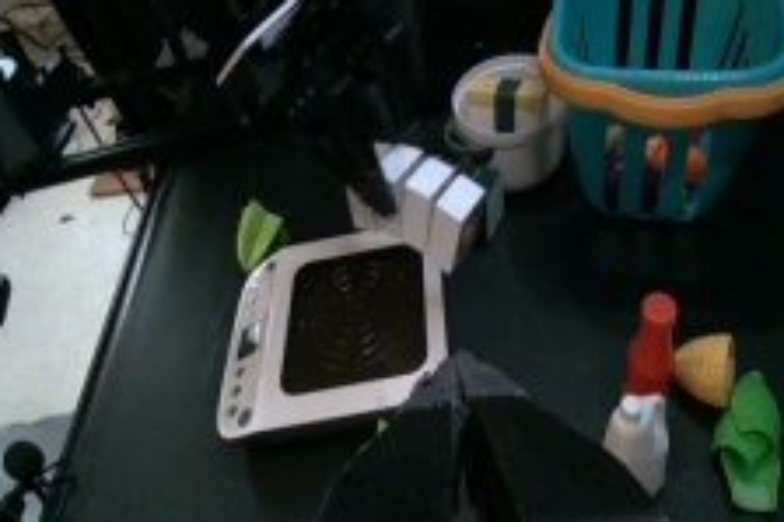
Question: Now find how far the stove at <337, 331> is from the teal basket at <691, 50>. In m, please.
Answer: 0.422 metres

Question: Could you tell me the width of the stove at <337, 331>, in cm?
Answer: 16.6 centimetres

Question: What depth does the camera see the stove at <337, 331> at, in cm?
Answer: 40.2 centimetres

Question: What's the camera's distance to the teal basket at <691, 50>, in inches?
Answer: 21.9 inches

